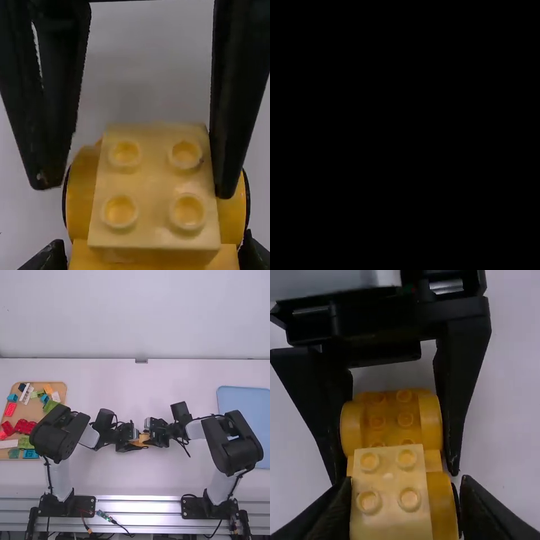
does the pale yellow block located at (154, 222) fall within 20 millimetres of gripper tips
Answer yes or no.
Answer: no
